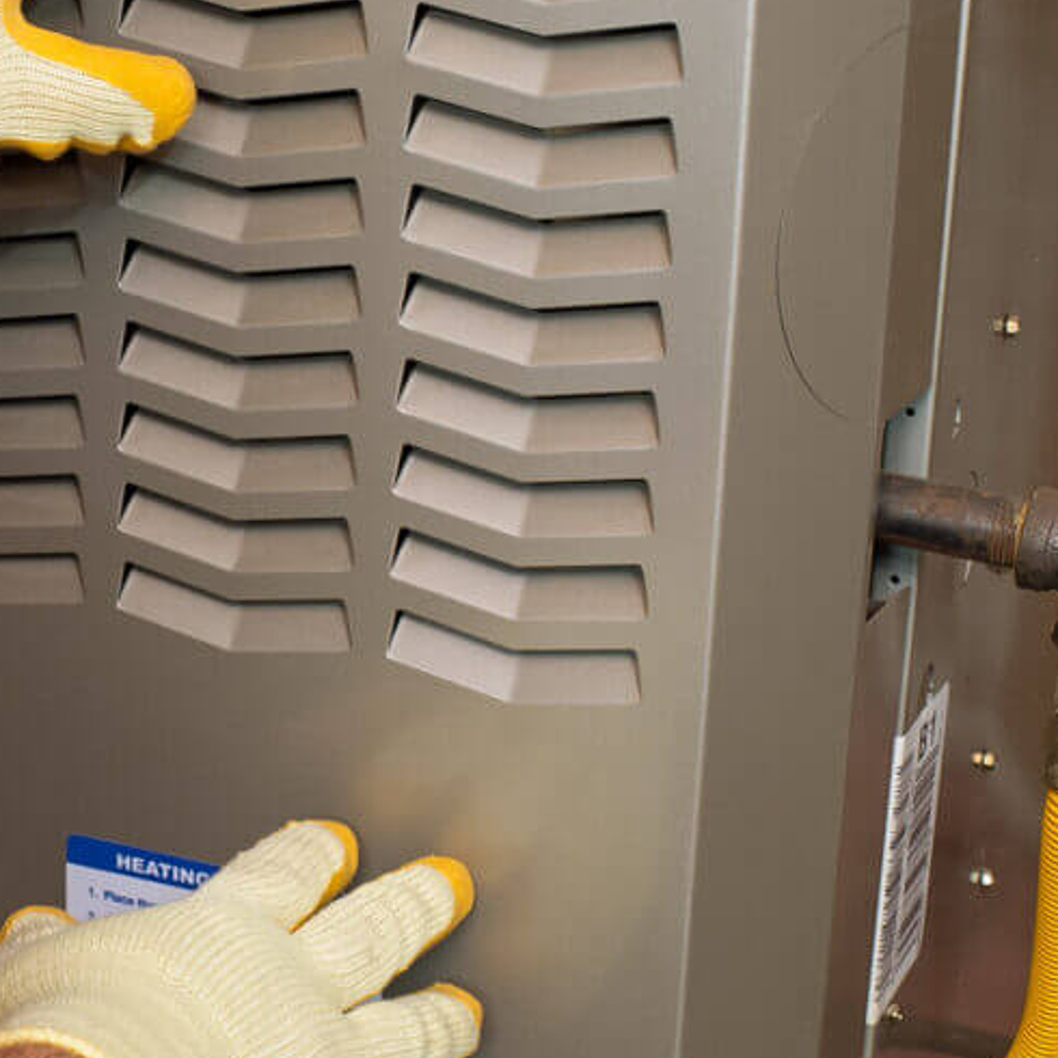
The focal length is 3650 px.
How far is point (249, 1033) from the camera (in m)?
1.084
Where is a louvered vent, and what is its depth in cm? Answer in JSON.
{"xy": [316, 305], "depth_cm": 107.8}
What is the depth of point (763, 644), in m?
1.074
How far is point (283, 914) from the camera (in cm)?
110.2
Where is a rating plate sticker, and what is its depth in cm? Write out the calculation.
Position in the image: (907, 853)
Edge pixels: (875, 1022), (938, 685)
Apparent size = sqrt((938 - 875)^2 + (1022 - 685)^2) = 343 px
Real size ≈ 11.4 cm
Distance = focal length * real size / apparent size = 3650 * 11.4 / 343 = 121.3 cm
